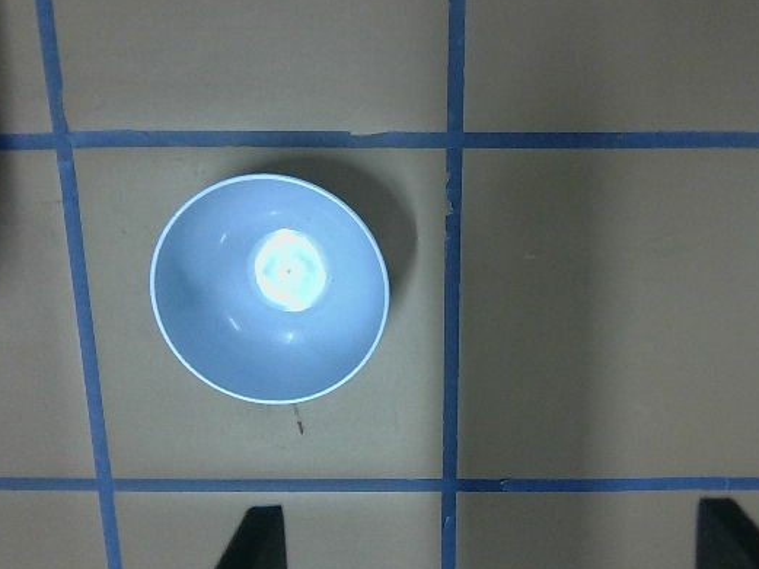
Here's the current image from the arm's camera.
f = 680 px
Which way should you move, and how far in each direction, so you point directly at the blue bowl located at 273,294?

Roughly 11.8 centimetres left and 1.3 centimetres up.

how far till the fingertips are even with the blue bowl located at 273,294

Approximately 27.8 centimetres.

